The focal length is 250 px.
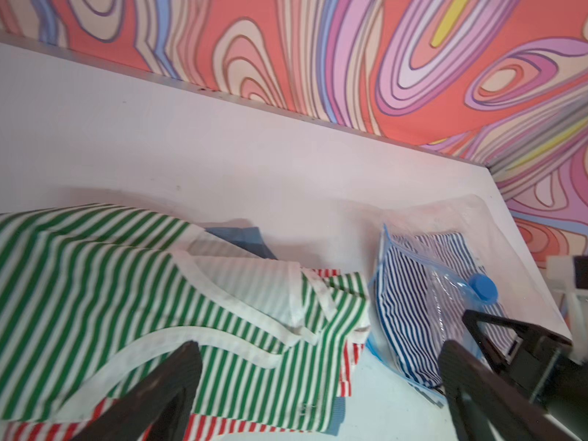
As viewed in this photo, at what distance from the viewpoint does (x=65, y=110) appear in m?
0.317

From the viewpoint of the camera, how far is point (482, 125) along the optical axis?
563mm

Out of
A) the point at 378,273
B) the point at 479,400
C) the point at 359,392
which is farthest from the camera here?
the point at 378,273

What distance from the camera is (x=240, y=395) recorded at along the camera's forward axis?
0.223 metres

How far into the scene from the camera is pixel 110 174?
30.2cm

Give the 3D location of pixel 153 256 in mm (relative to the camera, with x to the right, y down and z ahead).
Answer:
(-112, 27, 212)

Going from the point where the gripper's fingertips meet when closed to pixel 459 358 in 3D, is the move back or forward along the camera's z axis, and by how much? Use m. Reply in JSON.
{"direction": "back", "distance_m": 0.019}

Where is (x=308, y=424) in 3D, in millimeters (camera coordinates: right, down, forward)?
(15, 175, 228)

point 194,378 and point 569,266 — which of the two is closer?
point 194,378

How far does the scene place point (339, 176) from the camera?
1.417 feet

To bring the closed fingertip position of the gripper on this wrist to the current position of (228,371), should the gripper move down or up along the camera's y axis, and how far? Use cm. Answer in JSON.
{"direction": "down", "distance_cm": 7.4}

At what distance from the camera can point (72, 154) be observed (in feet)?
0.978

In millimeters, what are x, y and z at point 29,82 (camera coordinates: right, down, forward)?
(-305, -151, 316)

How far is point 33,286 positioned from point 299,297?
194 mm

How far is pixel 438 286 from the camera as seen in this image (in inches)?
15.69

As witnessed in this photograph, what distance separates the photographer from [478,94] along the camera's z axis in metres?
0.487

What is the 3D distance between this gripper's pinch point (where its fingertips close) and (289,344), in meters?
0.145

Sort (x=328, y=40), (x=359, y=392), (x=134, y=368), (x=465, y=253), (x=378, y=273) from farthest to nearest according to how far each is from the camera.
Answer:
1. (x=465, y=253)
2. (x=328, y=40)
3. (x=378, y=273)
4. (x=359, y=392)
5. (x=134, y=368)

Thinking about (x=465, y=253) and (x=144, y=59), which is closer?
(x=144, y=59)

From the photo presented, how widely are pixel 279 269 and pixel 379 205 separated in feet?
0.885

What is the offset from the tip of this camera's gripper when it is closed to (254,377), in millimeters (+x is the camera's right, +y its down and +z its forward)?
(-44, 84, 134)

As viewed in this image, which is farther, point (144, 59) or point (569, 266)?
point (144, 59)

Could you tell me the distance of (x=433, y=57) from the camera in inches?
16.36

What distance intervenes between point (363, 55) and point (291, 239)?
0.318 meters

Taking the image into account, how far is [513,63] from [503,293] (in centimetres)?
42.3

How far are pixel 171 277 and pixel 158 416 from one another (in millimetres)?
139

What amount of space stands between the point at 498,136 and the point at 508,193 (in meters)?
0.176
